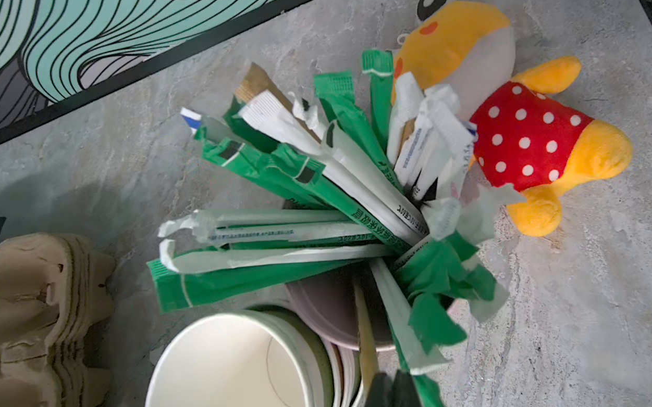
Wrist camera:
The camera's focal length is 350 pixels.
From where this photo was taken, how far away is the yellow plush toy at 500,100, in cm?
24.7 cm.
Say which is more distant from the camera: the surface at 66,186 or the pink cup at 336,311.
The surface at 66,186.
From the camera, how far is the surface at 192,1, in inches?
17.6 in.
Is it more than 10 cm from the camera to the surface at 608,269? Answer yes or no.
Yes.
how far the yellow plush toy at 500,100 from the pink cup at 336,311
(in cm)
18.7 cm.
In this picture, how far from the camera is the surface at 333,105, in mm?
140 mm.
